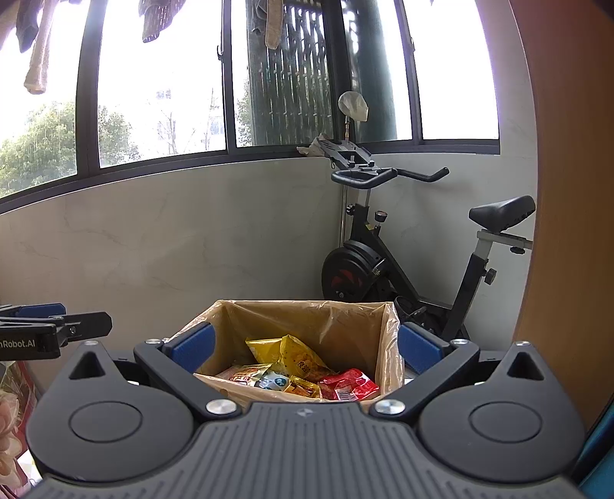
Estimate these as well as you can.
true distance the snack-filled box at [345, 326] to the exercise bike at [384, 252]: 81.6 centimetres
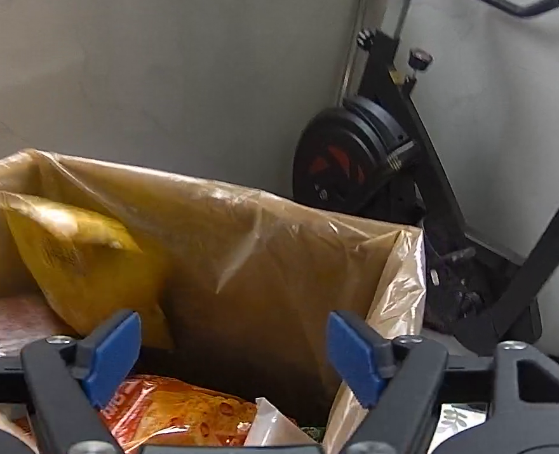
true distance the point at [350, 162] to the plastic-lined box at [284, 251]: 93.2 centimetres
